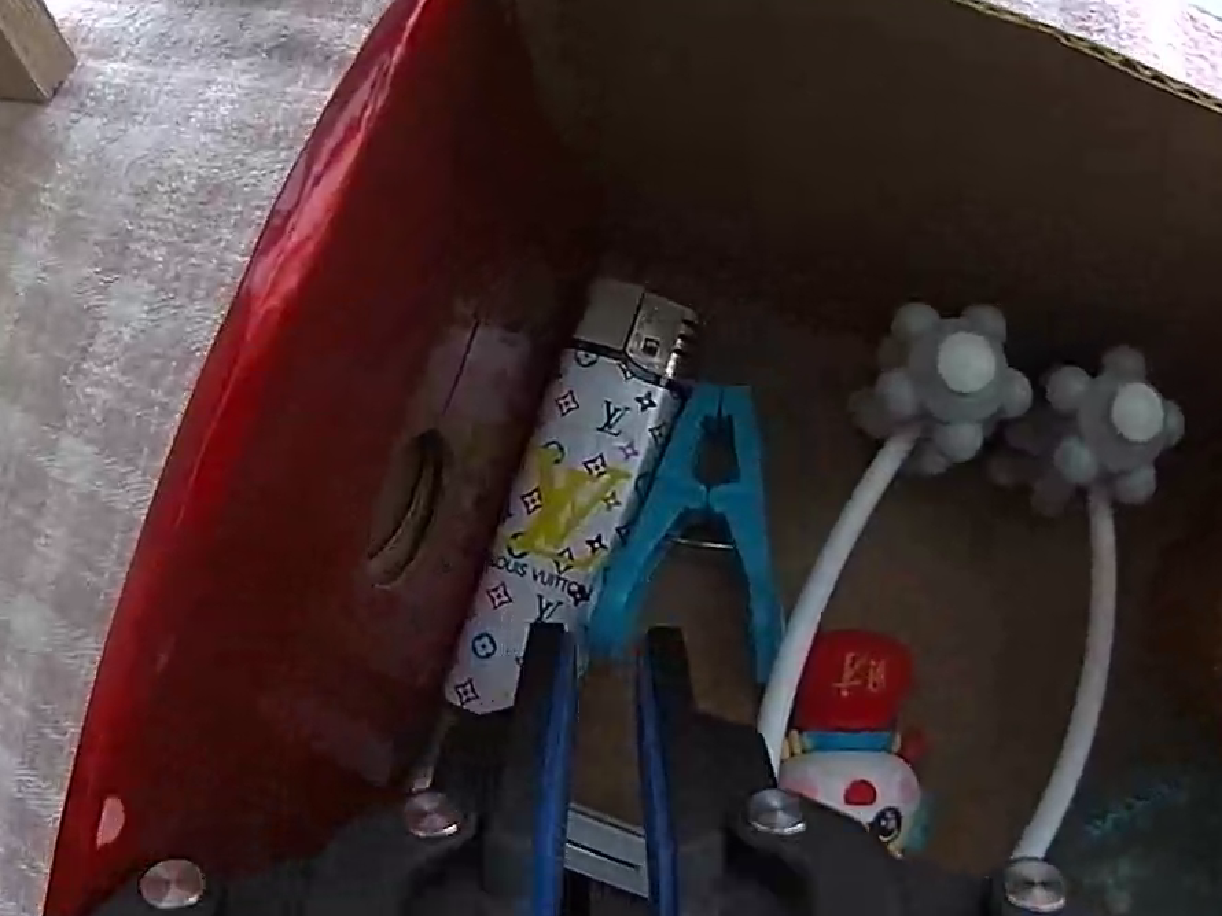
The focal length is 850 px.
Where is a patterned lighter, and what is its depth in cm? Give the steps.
Location: (613, 403)
Edge pixels: (515, 482), (623, 527)
Apparent size = √((623 − 515)² + (527 − 482)²) = 117 px
True size ≈ 1.9 cm
Depth = focal length × true size ÷ apparent size = 850 × 1.9 ÷ 117 = 13.8 cm
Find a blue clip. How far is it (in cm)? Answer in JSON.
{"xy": [711, 440], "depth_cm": 14.1}
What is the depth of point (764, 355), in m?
0.145
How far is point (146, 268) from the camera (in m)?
0.174
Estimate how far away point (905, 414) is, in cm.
11.0
